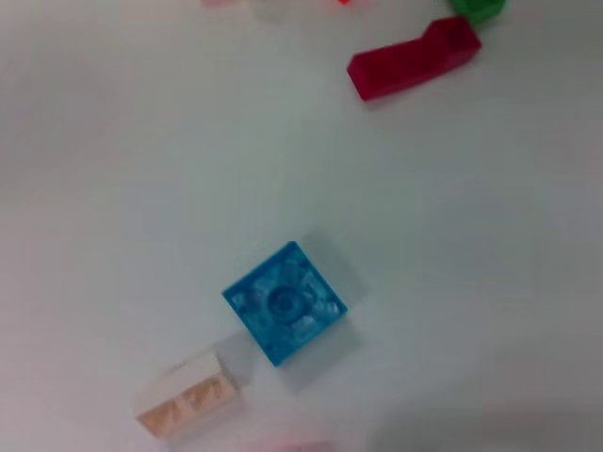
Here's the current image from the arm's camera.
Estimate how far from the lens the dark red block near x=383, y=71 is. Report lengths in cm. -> 21.1 cm
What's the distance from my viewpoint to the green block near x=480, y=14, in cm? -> 21.8 cm
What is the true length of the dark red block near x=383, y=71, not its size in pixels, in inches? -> 1.9 in
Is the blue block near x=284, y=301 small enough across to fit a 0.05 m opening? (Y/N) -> Y
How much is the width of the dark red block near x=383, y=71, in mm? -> 16 mm
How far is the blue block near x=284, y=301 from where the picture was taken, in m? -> 0.190 m
